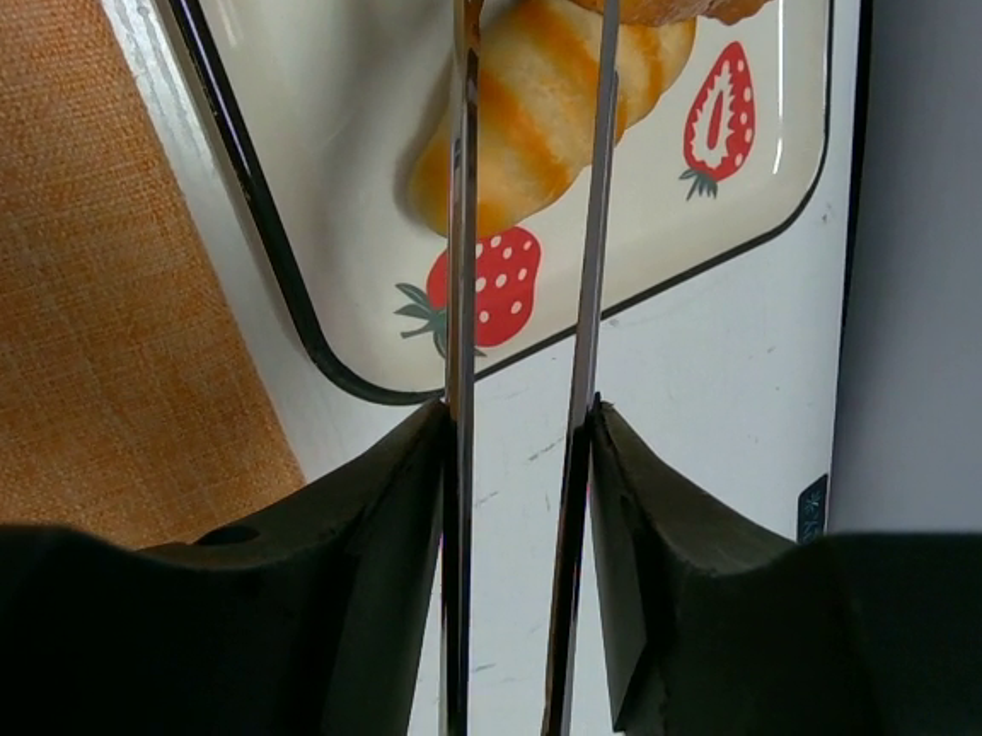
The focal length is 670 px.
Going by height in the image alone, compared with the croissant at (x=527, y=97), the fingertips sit lower.
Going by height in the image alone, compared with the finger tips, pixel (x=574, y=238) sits higher.
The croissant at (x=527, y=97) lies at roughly 21.1 cm from the camera.
